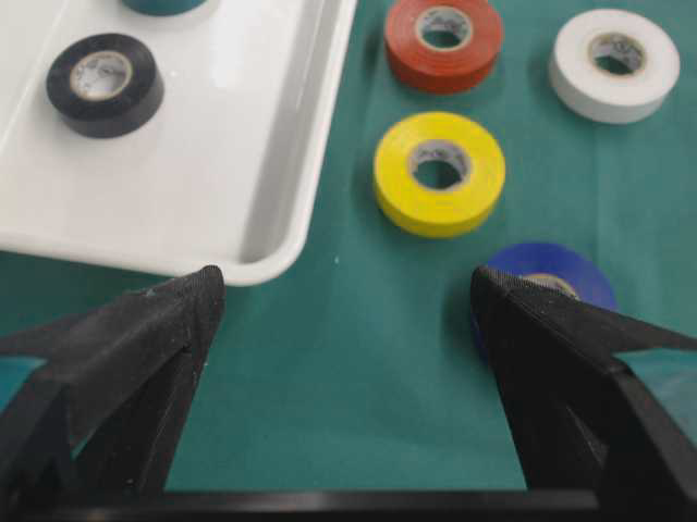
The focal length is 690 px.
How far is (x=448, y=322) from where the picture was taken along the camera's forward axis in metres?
0.37

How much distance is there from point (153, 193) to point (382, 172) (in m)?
0.13

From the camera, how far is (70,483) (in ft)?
0.31

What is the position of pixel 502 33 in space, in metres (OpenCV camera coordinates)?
(0.103, -0.140, 0.434)

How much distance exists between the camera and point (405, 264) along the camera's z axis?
387mm

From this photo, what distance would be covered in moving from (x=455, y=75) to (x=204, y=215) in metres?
0.17

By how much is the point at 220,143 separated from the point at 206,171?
21 mm

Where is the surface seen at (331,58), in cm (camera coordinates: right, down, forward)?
(-0.4, -11.3, 39.7)

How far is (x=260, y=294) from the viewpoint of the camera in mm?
380

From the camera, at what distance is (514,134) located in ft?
1.39

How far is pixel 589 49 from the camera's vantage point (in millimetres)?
428

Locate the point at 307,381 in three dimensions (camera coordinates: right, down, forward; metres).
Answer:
(-0.016, 0.065, 0.360)

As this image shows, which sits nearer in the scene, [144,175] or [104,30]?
[144,175]

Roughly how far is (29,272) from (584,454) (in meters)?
0.34

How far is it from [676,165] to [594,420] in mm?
363

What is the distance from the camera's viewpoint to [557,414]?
0.429 ft

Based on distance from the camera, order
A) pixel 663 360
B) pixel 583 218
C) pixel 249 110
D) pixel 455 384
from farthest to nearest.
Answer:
pixel 249 110 > pixel 583 218 > pixel 455 384 > pixel 663 360

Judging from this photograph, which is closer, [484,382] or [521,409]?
[521,409]

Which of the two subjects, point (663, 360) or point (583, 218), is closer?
point (663, 360)

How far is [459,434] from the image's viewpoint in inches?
13.68

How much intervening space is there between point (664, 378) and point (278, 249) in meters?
0.26

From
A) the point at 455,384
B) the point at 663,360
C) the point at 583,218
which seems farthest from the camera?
the point at 583,218

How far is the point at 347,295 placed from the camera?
1.245 ft
